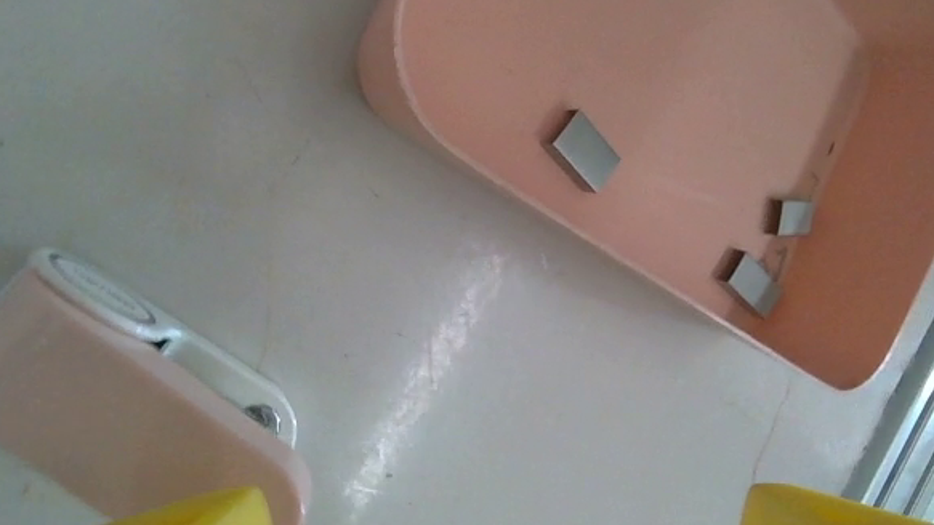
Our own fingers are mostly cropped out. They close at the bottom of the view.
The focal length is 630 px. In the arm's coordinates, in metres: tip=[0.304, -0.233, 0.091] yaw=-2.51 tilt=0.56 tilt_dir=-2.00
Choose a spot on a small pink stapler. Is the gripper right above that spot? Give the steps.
Small pink stapler: pixel (124, 389)
Where the gripper would land: (363, 376)
Gap right in the image ~ -0.050 m
Gap up in the image ~ 0.017 m (measured parallel to the ground, though from here the point appears below the landing spot)
Image right, in the arm's axes = (cos(yaw), sin(yaw)) = (cos(-2.51), sin(-2.51)) = (-0.807, -0.590)
Image up, in the arm's axes = (-sin(yaw), cos(yaw)) = (0.590, -0.807)
Move = gap right * image right + gap up * image up = -0.050 * (-0.807, -0.590) + 0.017 * (0.590, -0.807) = (0.050, 0.016) m
Goal = tip + move = (0.304, -0.233) + (0.050, 0.016) = (0.354, -0.217) m
Length of the move = sqrt(0.050**2 + 0.016**2) = 0.052 m
Lined up (within 0.02 m)? 0.052 >= 0.02, so no
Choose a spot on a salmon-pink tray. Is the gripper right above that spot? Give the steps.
Salmon-pink tray: pixel (688, 79)
Where the gripper would land: (363, 376)
Gap right in the image ~ 0.101 m
Gap up in the image ~ 0.076 m
Image right, in the arm's axes = (cos(yaw), sin(yaw)) = (cos(-2.51), sin(-2.51)) = (-0.807, -0.590)
Image up, in the arm's axes = (-sin(yaw), cos(yaw)) = (0.590, -0.807)
Move = gap right * image right + gap up * image up = 0.101 * (-0.807, -0.590) + 0.076 * (0.590, -0.807) = (-0.037, -0.121) m
Goal = tip + move = (0.304, -0.233) + (-0.037, -0.121) = (0.267, -0.354) m
Length of the move = sqrt((-0.037)**2 + (-0.121)**2) = 0.127 m
Lined up (within 0.02 m)? 0.127 >= 0.02, so no
